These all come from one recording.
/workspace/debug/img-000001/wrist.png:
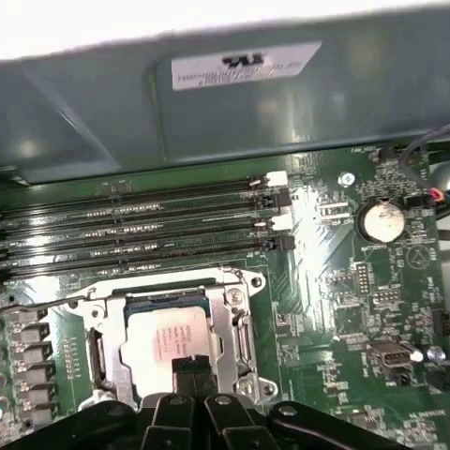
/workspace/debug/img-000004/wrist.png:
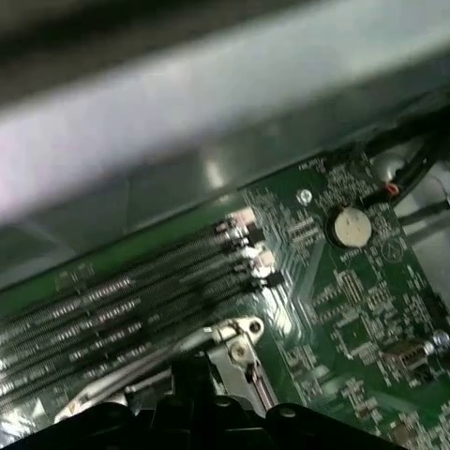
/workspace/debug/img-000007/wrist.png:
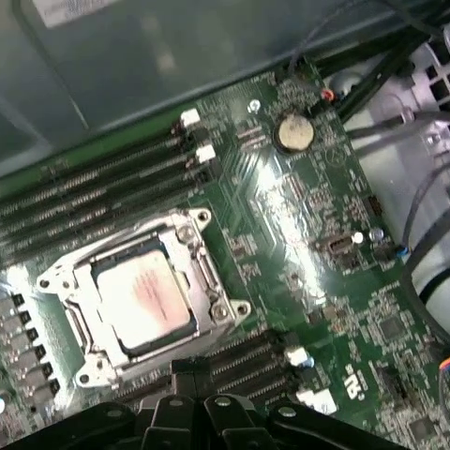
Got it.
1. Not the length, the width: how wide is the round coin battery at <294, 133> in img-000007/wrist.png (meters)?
About 0.020 m across.
